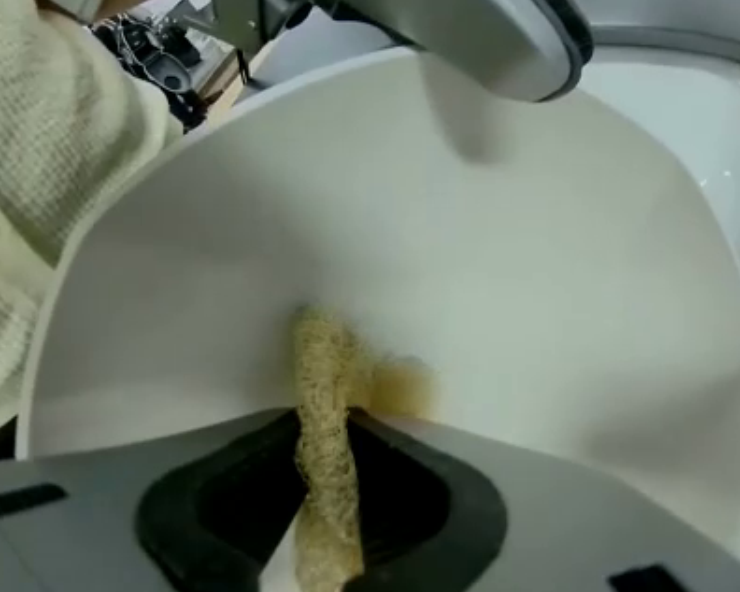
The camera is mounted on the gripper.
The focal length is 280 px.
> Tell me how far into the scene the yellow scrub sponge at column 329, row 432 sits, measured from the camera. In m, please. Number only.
0.098
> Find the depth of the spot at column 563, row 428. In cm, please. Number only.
14.6
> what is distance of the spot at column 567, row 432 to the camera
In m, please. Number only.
0.146
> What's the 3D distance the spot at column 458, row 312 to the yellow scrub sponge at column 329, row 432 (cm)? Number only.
8.4
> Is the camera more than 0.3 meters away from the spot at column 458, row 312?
No
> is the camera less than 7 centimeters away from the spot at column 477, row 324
No
